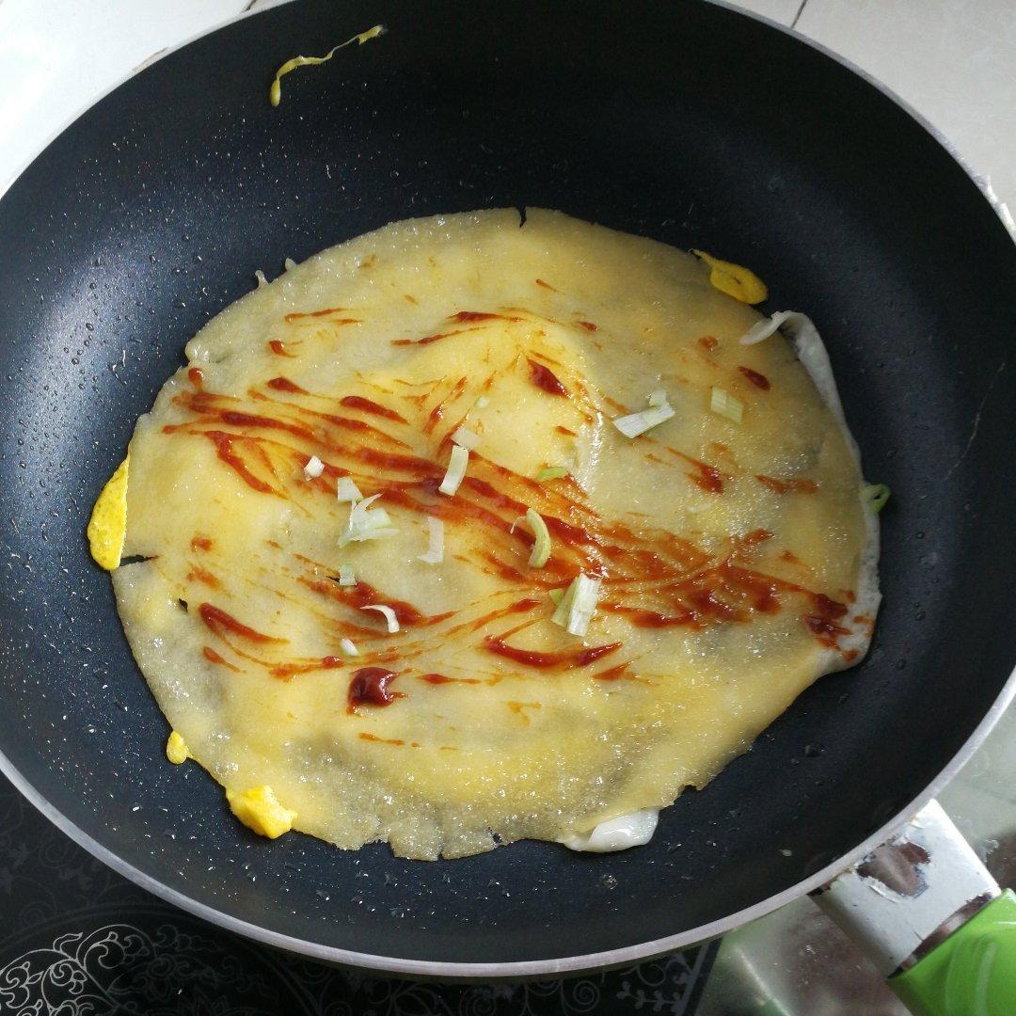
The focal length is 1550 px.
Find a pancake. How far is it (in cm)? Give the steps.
Pixel: (460, 563)
Endpoints: (113, 581), (863, 490)
Span in pixels = √((863 − 113)² + (581 − 490)²) = 756 px
Real span ≈ 20.2 cm
Distance from the camera = focal length × real span ÷ span in pixels = 1550 × 20.2 ÷ 756 = 41.4 cm
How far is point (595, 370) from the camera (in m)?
0.428
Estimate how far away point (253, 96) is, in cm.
43.5
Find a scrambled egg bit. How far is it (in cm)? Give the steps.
Pixel: (110, 519)
Endpoints: (102, 567), (128, 453)
Span in pixels = √((128 − 102)² + (567 − 453)²) = 117 px
Real span ≈ 3.2 cm
Distance from the camera = focal length × real span ÷ span in pixels = 1550 × 3.2 ÷ 117 = 42.4 cm
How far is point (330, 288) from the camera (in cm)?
44.6
